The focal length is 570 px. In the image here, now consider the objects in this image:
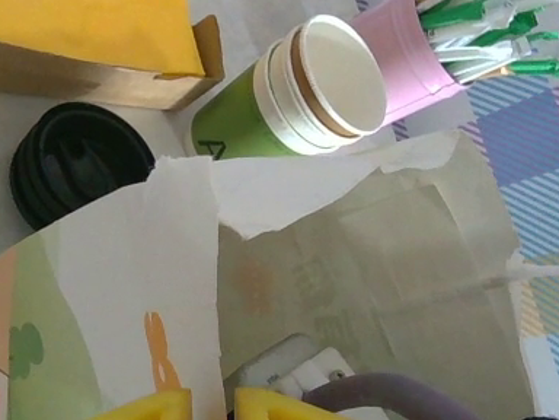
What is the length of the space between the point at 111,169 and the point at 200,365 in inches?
11.29

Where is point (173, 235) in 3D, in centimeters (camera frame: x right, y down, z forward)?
(-2.2, 0.5, 11.5)

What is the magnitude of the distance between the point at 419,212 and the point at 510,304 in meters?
0.042

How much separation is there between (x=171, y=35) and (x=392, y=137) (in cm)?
37.2

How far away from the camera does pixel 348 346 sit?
0.760 feet

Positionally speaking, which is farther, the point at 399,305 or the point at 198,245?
the point at 399,305

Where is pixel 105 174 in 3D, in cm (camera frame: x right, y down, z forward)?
(-11.4, -2.3, 36.5)

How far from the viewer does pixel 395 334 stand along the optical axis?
222mm

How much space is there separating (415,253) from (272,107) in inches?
7.81

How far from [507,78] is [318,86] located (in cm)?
42.7

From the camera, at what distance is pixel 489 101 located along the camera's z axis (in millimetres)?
717

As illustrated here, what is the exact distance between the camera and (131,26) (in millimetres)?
404

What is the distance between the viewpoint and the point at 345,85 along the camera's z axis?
1.282 ft

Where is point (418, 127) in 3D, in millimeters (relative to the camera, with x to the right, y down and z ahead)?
(180, -108, 777)

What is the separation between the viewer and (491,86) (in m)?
0.715

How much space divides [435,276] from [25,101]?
28.9cm

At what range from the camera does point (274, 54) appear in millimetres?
383

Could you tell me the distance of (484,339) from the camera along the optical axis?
0.204 meters

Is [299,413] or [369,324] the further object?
[369,324]

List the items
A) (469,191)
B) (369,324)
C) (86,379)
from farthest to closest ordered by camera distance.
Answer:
(369,324) > (469,191) > (86,379)

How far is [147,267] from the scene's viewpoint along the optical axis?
121mm

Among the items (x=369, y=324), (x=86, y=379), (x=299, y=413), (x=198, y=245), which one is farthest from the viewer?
(x=369, y=324)
